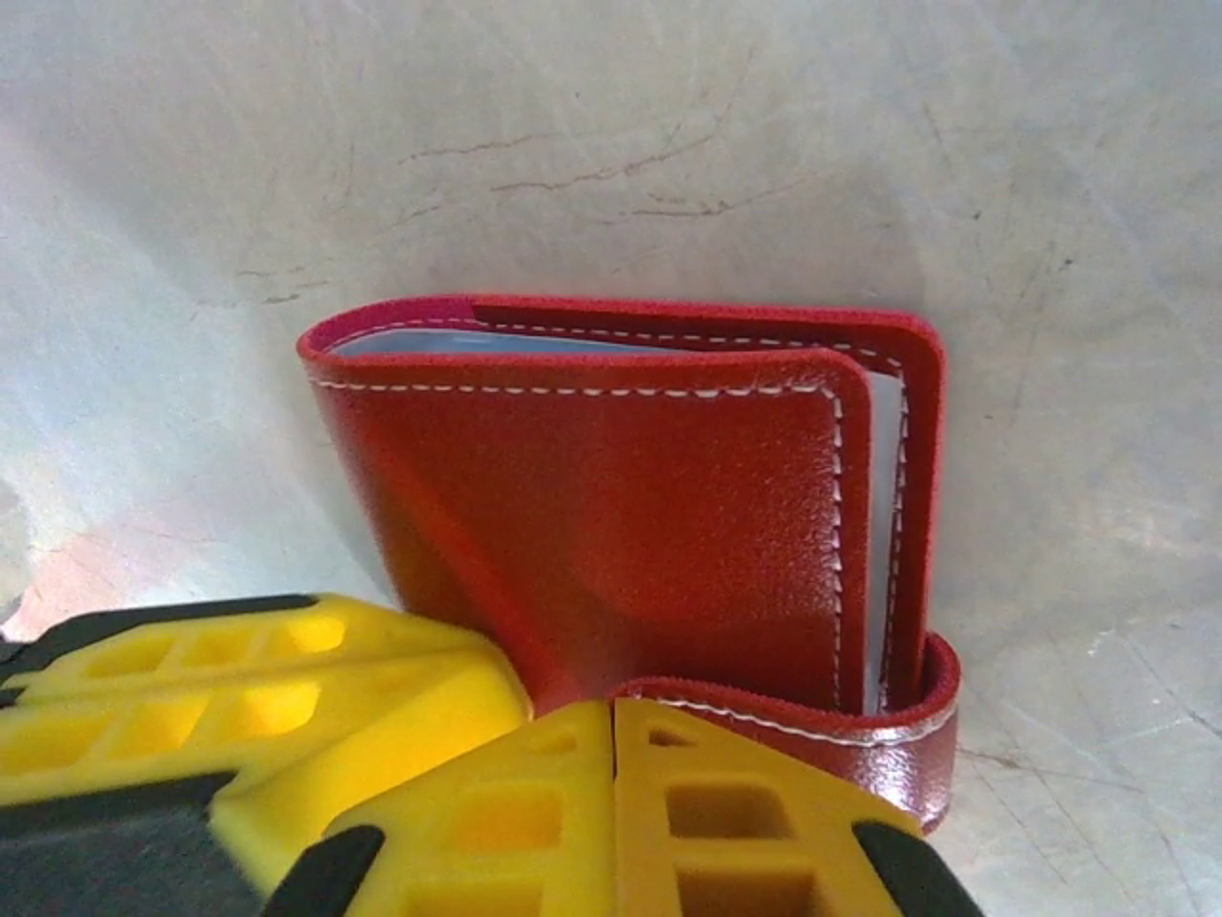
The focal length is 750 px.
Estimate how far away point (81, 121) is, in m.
0.122
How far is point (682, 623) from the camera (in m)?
0.088
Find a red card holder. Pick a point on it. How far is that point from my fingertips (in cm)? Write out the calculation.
Where the fingertips would meet: pixel (614, 744), depth ≈ 9.3 cm
Red card holder: pixel (642, 516), depth ≈ 8.3 cm
Forward = object depth − fingertip depth = 8.3 − 9.3 = -1.0 cm
Right of the fingertips ≈ 0.3 cm
Down from the fingertips ≈ -2.9 cm
Total distance = √(forward² + right² + down²) = √((-1.0)² + 0.3² + (-2.9)²) = 3.1 cm
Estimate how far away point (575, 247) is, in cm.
9.0
